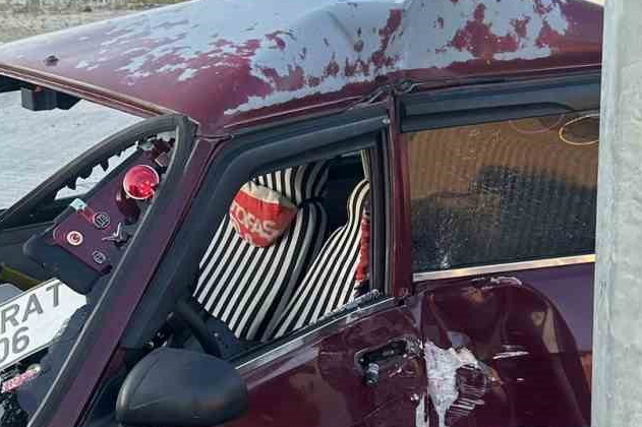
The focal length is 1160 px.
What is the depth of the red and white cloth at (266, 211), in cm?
360.7
